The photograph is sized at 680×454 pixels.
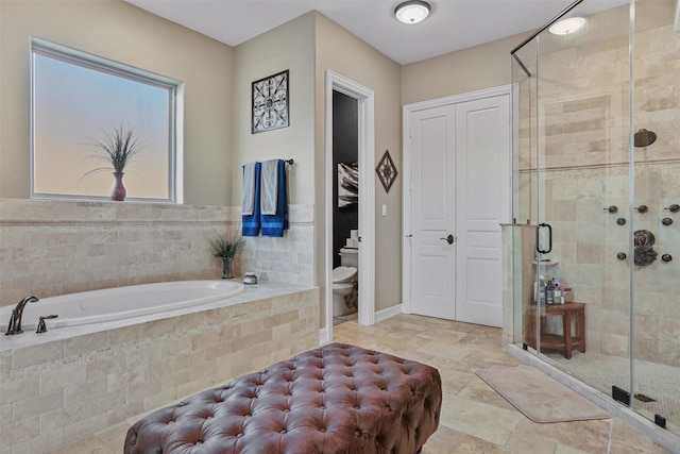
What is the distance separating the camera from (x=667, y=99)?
8.31ft

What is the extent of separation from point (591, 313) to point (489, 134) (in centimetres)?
186

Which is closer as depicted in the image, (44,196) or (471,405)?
(471,405)

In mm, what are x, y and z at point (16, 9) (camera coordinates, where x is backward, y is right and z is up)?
(-2580, -2172, 1463)

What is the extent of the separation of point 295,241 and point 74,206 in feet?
5.55

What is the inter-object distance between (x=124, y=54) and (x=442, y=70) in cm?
303

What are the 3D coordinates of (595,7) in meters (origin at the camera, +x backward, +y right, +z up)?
(-2.83, 1.88, 1.61)

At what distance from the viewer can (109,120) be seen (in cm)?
320

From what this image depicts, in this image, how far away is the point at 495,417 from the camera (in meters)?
2.11

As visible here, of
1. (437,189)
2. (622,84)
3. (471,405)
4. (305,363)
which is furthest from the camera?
(437,189)

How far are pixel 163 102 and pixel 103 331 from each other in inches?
92.4

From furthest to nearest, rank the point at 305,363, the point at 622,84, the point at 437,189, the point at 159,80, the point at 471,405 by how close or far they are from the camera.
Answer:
the point at 437,189
the point at 159,80
the point at 622,84
the point at 471,405
the point at 305,363

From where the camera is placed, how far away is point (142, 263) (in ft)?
10.6

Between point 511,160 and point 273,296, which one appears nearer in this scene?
point 273,296

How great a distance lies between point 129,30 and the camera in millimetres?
3168

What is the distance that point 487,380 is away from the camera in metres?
2.57

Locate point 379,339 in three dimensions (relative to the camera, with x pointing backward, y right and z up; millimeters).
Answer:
(-3449, 358, -1011)

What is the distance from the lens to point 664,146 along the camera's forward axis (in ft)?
8.42

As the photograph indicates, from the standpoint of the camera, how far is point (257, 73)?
12.4 feet

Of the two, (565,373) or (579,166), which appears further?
(579,166)

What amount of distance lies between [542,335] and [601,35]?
231cm

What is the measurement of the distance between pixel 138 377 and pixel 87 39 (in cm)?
254

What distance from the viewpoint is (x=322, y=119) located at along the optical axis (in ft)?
11.0
